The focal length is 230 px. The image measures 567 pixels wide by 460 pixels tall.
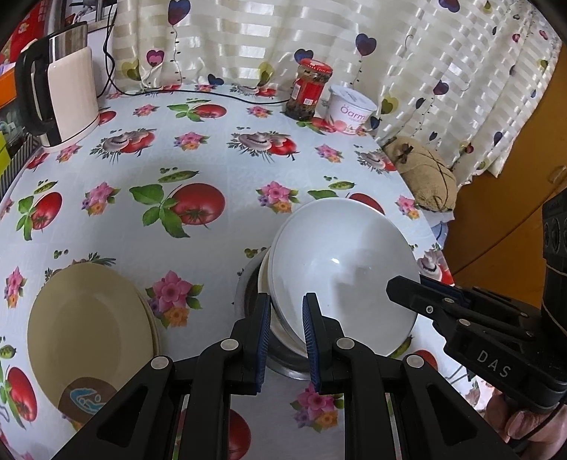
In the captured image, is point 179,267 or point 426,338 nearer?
point 179,267

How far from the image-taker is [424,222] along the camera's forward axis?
0.36 m

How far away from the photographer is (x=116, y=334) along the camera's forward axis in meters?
0.14

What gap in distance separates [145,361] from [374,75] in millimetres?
677

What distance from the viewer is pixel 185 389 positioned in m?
0.06

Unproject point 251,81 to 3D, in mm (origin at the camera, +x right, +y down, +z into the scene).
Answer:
(-80, -378, 488)

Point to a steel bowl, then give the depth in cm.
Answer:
(249, 290), 17.9 cm

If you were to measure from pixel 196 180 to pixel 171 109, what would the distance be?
0.756ft

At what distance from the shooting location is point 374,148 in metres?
0.47

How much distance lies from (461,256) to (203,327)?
1089 millimetres

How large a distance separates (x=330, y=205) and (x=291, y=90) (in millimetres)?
500

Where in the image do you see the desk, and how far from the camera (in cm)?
[211,141], 34.0 cm

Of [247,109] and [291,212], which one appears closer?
[291,212]

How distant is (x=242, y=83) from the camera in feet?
1.60

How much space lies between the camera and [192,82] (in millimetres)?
452

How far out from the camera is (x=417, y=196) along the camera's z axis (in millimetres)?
579

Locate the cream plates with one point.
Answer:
(88,335)

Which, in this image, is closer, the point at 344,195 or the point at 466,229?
the point at 344,195

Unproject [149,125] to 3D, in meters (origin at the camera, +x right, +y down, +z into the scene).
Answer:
(-0.243, -0.194, 0.335)

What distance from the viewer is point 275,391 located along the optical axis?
6.69 inches

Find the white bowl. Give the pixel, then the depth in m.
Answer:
(345, 275), 0.182 m
